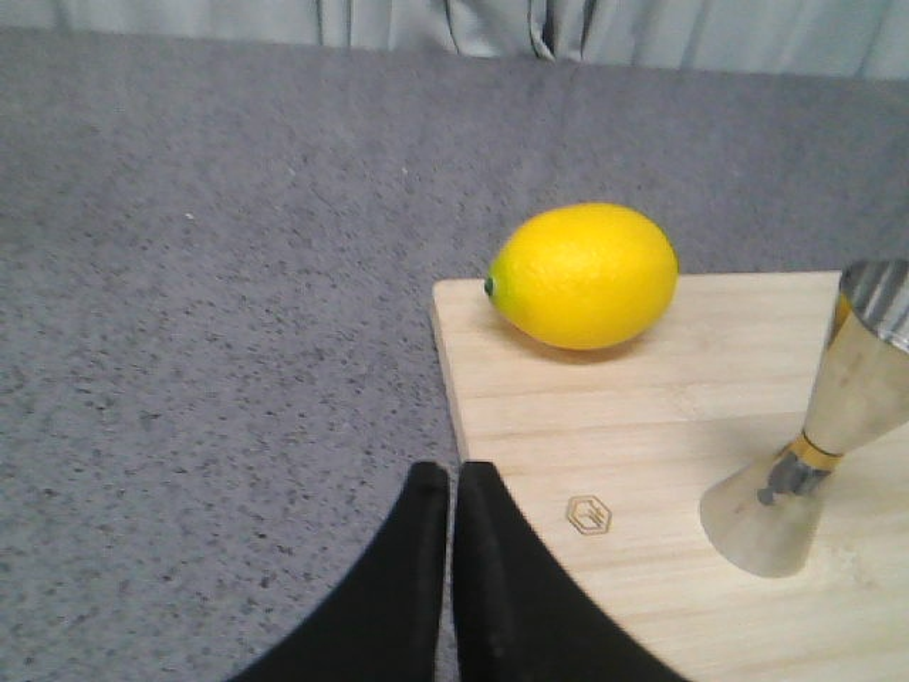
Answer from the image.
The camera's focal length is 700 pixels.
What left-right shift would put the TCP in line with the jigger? 111 mm right
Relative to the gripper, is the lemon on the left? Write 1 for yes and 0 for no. 0
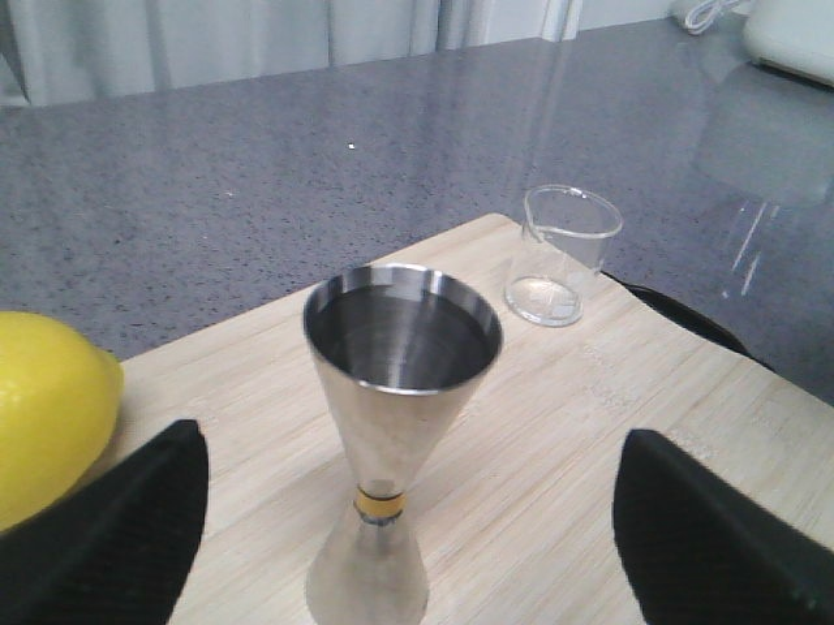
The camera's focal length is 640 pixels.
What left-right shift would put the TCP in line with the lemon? 111 mm left
